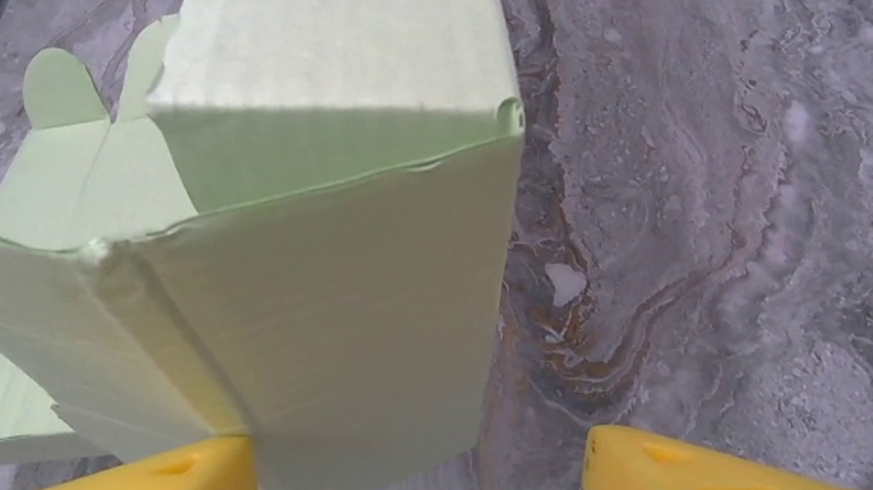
the paper box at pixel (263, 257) left or right of hand	left
the paper box vertical alignment error from the gripper axis, hand camera (mm)	41 up
the paper box camera depth (mm)	66
